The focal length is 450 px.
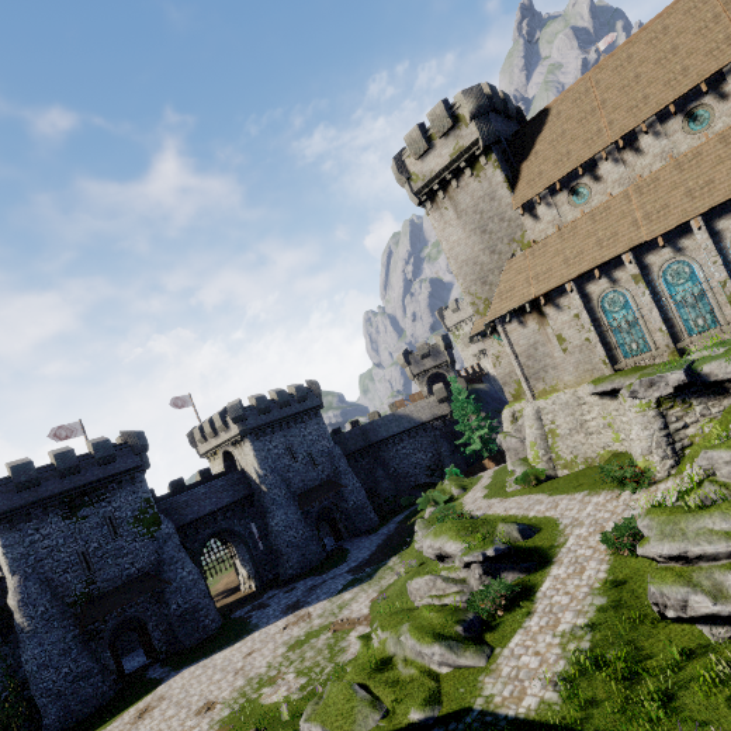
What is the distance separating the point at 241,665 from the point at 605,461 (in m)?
23.3

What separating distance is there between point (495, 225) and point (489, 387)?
28773 millimetres

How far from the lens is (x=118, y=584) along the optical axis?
31548mm

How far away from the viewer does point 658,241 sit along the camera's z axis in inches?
884

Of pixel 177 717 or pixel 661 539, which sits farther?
pixel 177 717

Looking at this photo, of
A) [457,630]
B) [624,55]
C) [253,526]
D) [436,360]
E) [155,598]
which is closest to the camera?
[457,630]

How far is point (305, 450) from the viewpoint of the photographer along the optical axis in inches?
1845

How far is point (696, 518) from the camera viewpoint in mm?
11033

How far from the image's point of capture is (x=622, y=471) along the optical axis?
64.0 feet

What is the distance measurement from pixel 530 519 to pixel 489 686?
1024cm

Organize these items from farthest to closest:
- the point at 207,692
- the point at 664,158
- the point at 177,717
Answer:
1. the point at 664,158
2. the point at 207,692
3. the point at 177,717

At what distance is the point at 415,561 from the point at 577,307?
1789cm

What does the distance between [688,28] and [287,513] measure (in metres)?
43.0

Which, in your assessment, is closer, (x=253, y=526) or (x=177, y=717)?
(x=177, y=717)

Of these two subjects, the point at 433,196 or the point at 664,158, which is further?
the point at 433,196

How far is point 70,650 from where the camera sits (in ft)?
91.1

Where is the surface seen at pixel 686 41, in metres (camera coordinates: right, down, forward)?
(16.32, -16.34, 24.47)

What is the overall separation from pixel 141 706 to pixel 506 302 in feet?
106

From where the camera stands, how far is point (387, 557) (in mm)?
34505

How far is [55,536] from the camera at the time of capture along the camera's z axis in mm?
30264

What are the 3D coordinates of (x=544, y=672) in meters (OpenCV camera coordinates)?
(4.71, 8.12, 11.34)

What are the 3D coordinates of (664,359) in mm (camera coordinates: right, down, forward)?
(15369, -218, 23510)

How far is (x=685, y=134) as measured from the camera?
24.0 metres
